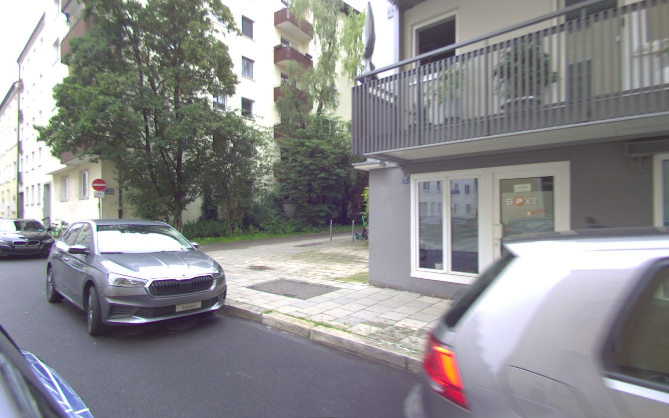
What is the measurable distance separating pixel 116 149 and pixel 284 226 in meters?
9.04

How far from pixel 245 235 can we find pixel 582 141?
16860 millimetres

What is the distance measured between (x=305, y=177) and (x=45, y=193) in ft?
65.9

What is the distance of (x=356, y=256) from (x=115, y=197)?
1363 cm

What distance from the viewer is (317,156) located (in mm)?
19779

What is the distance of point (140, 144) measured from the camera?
1535 cm

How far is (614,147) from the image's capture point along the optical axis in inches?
171

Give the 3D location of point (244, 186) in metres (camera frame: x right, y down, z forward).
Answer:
(-4.41, -1.06, 18.16)

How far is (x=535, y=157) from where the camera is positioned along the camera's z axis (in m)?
4.93

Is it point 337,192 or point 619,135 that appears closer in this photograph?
point 619,135

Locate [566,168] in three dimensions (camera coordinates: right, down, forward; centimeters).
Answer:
(322, -52, 472)

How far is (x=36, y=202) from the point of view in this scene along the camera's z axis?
2725 cm

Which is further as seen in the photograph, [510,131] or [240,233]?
[240,233]

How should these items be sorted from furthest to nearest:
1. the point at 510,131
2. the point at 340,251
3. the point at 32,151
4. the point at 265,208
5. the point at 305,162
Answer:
the point at 32,151 → the point at 265,208 → the point at 305,162 → the point at 340,251 → the point at 510,131

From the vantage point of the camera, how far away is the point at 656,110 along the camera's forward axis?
304 centimetres

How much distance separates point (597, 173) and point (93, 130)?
1444cm

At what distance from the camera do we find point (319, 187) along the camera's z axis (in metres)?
20.2

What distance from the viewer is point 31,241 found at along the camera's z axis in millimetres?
12324

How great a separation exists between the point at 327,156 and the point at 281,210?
4.67m

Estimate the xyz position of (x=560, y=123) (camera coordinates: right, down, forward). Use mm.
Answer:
(2376, -839, 3568)

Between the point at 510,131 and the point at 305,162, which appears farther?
the point at 305,162

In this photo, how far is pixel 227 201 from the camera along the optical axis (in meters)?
18.3

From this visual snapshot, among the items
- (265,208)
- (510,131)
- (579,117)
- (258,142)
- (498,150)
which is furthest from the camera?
(265,208)
